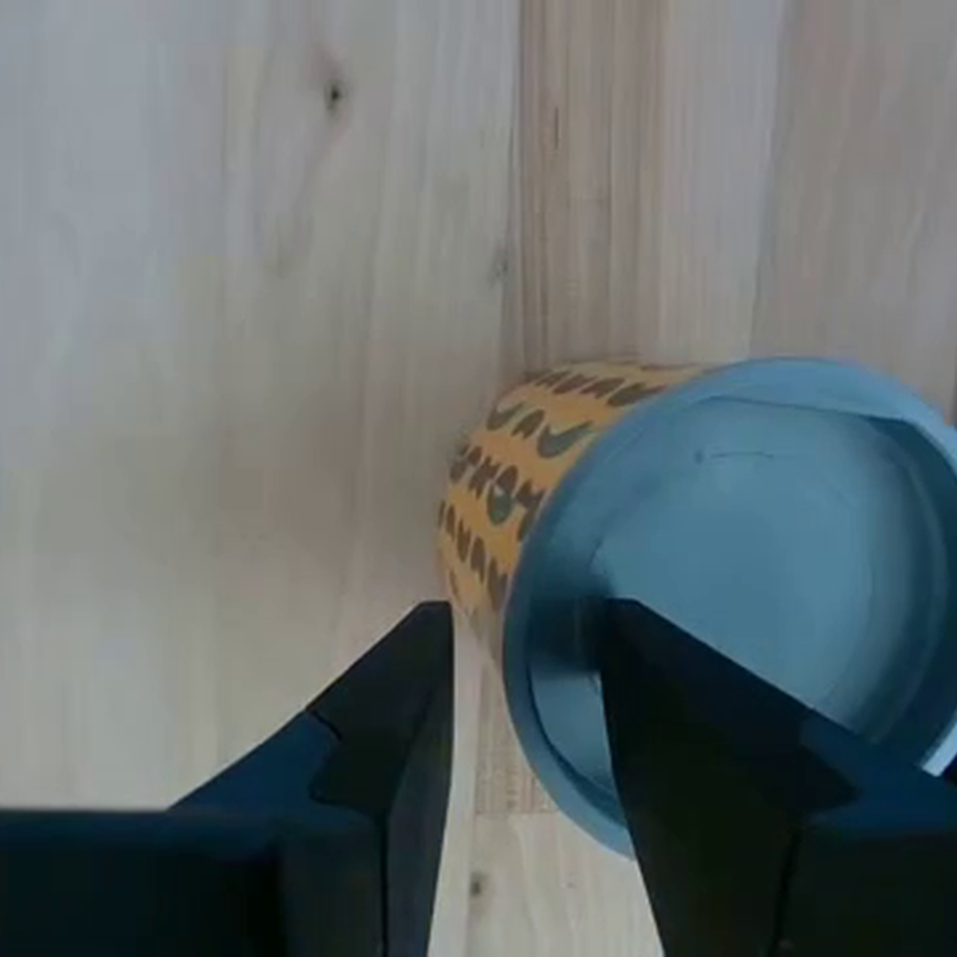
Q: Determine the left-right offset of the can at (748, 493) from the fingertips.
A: 2.8 centimetres to the right.
